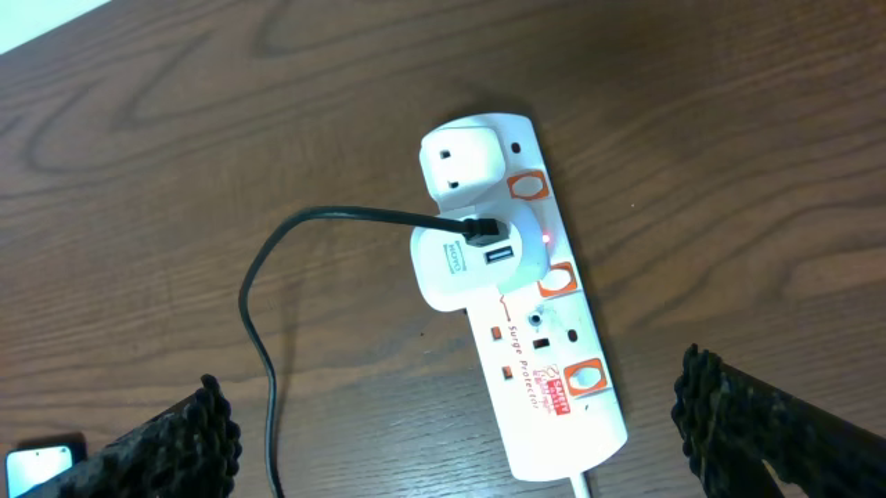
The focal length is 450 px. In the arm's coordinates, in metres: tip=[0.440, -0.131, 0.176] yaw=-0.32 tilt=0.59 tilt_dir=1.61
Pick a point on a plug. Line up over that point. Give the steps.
Plug: pixel (465, 270)
Where the gripper would land: (508, 344)
Offset right in the picture ≈ -0.017 m
Offset up in the picture ≈ 0.040 m
Picture right, in the arm's axes = (cos(yaw), sin(yaw)) = (cos(-0.32), sin(-0.32)) = (0.949, -0.315)
Picture up, in the arm's axes = (-sin(yaw), cos(yaw)) = (0.315, 0.949)
Move = offset right × picture right + offset up × picture up = -0.017 × (0.949, -0.315) + 0.040 × (0.315, 0.949) = (-0.004, 0.043) m
Target = tip + move = (0.440, -0.131) + (-0.004, 0.043) = (0.436, -0.088) m
Distance to move = √((-0.004)² + 0.043²) = 0.043 m
Lined up already (within 0.02 m)? 0.043 ≥ 0.02, so no
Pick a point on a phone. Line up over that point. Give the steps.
Phone: pixel (35, 464)
Where the gripper would land: (508, 344)
Offset right in the picture ≈ -0.376 m
Offset up in the picture ≈ -0.106 m
Picture right, in the arm's axes = (cos(yaw), sin(yaw)) = (cos(-0.32), sin(-0.32)) = (0.949, -0.315)
Picture up, in the arm's axes = (-sin(yaw), cos(yaw)) = (0.315, 0.949)
Move = offset right × picture right + offset up × picture up = -0.376 × (0.949, -0.315) + (-0.106) × (0.315, 0.949) = (-0.390, 0.018) m
Target = tip + move = (0.440, -0.131) + (-0.390, 0.018) = (0.050, -0.113) m
Distance to move = √((-0.390)² + 0.018²) = 0.390 m
Lined up already (within 0.02 m)? 0.390 ≥ 0.02, so no
